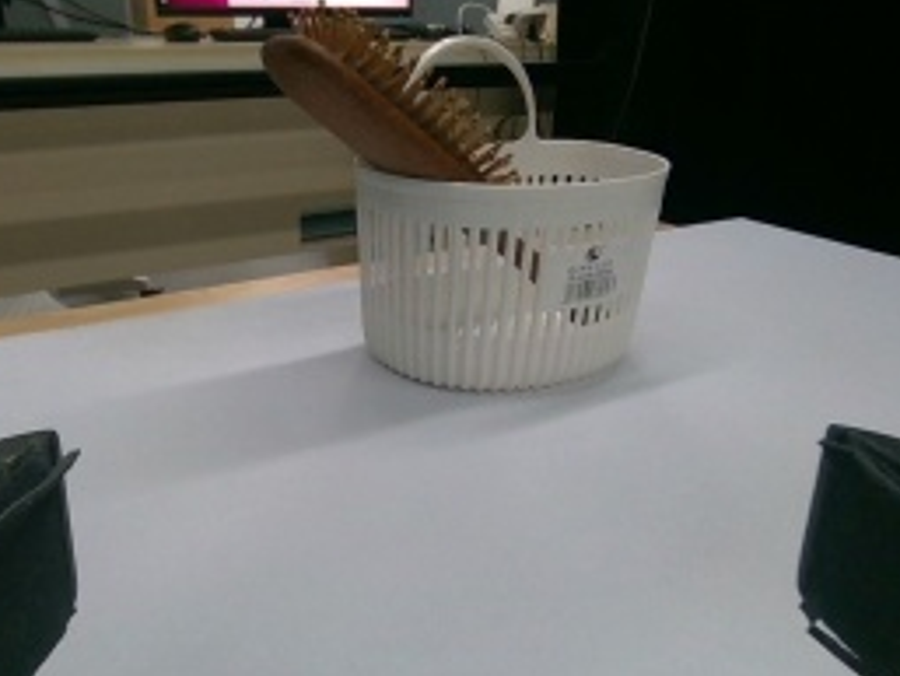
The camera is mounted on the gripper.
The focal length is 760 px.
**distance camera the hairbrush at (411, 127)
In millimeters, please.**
Its depth is about 313 mm.

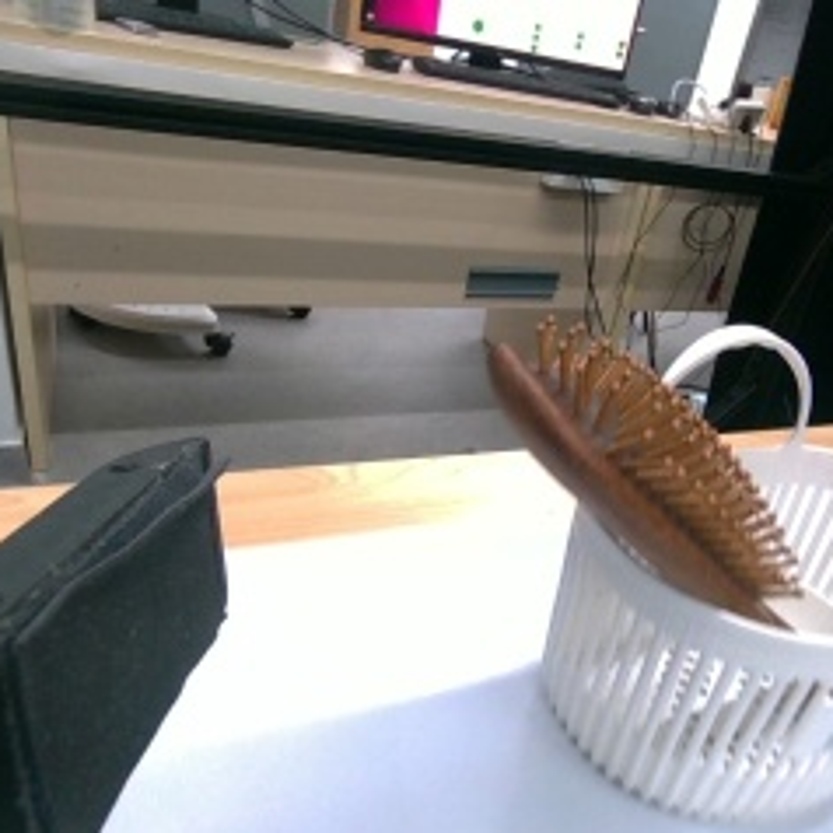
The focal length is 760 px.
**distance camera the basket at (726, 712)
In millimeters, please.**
Its depth is about 253 mm.

